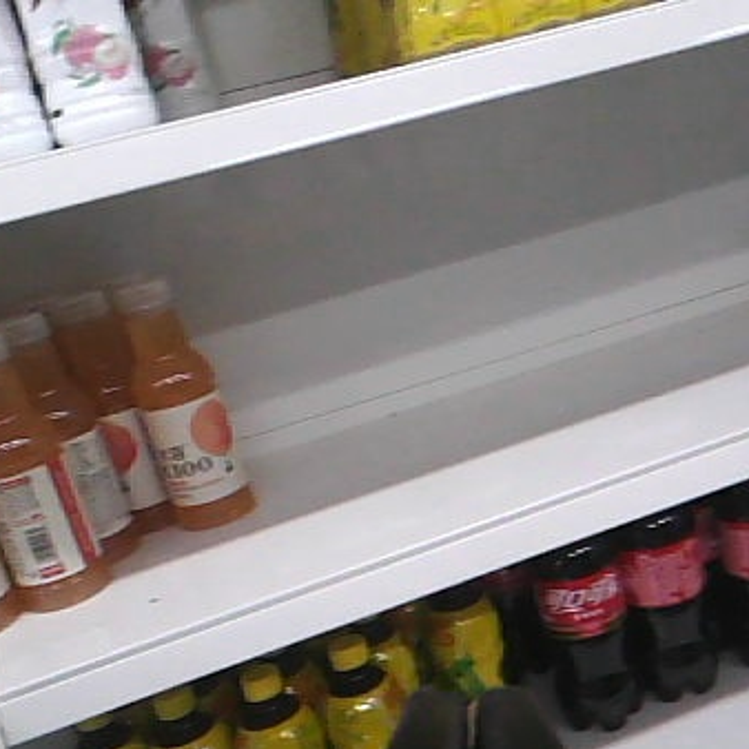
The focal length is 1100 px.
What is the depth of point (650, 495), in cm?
78.3
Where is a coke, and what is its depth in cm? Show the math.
Location: (579, 577)
Opposite edges: (552, 643), (621, 629)
Apparent size = sqrt((621 - 552)^2 + (643 - 629)^2) = 70 px
True size ≈ 6.2 cm
Distance = focal length * true size / apparent size = 1100 * 6.2 / 70 = 97.4 cm
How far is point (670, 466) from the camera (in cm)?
78.6
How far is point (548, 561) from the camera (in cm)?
95.0
